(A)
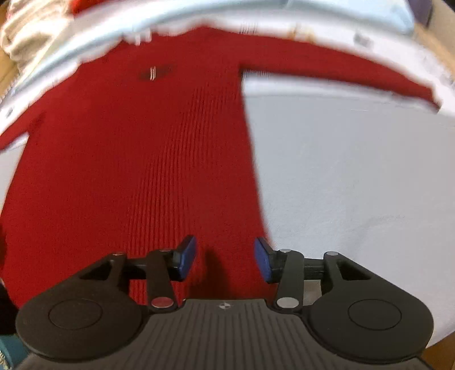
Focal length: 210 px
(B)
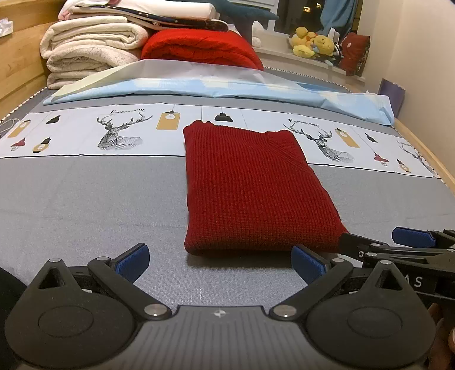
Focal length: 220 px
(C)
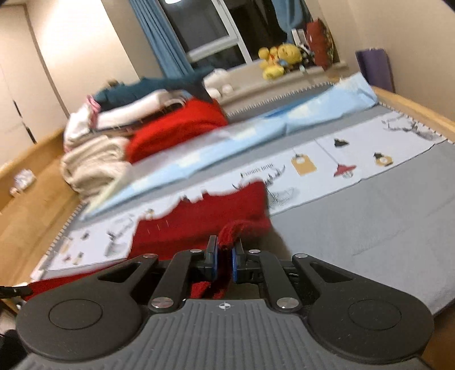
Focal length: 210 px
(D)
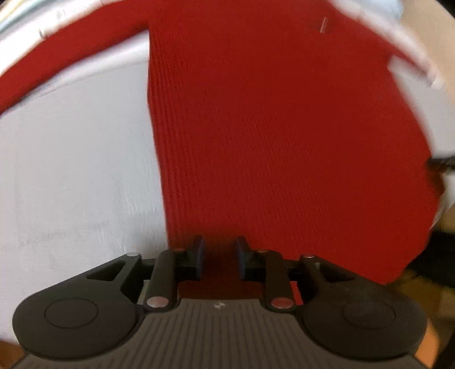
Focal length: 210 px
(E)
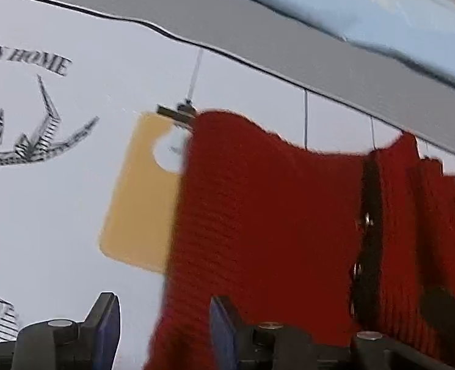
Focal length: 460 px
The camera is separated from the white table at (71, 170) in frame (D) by 6 inches.
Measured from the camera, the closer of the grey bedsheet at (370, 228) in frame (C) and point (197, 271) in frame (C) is point (197, 271) in frame (C).
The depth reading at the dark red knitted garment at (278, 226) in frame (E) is 11 inches.
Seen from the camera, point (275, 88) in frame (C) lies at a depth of 53 inches.
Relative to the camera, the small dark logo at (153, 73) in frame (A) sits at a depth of 12 inches.
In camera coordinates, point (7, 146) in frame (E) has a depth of 10 inches.
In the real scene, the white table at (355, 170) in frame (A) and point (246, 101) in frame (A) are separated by 6 inches, point to point.
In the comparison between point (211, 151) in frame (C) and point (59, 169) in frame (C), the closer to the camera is point (211, 151) in frame (C).
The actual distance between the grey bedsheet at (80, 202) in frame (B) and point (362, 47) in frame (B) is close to 73 inches.
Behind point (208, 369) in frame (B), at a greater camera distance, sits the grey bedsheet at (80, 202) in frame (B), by 12 inches.
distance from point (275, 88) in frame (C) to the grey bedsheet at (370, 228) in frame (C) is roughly 50 inches
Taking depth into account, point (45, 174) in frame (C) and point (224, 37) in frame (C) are 82 inches apart.
